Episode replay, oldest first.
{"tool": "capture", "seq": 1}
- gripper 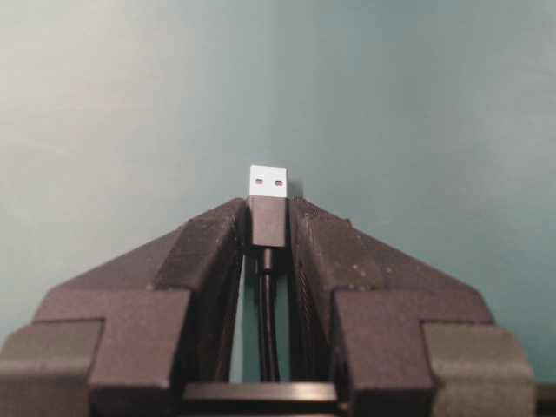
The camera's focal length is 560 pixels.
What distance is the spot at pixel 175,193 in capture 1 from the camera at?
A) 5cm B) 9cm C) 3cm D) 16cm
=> D
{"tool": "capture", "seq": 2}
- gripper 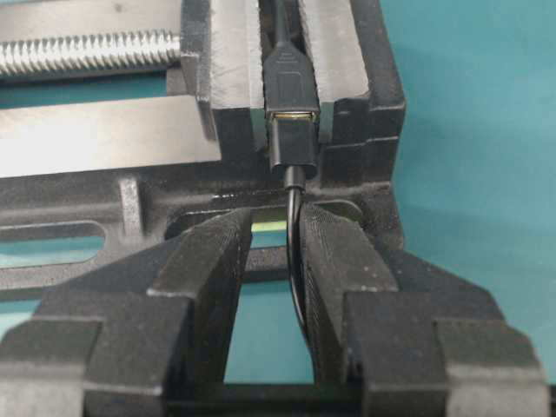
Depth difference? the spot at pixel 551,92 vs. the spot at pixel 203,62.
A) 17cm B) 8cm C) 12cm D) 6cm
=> D
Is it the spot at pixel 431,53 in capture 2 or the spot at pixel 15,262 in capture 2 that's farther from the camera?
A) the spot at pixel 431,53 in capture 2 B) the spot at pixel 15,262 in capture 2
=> A
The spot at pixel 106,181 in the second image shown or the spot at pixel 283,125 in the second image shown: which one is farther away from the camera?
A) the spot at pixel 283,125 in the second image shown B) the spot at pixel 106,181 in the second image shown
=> B
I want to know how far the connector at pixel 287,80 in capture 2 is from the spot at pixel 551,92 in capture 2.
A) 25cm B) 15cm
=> B
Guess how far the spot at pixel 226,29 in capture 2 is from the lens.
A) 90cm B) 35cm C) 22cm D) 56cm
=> C
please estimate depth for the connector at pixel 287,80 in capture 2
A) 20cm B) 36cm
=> A
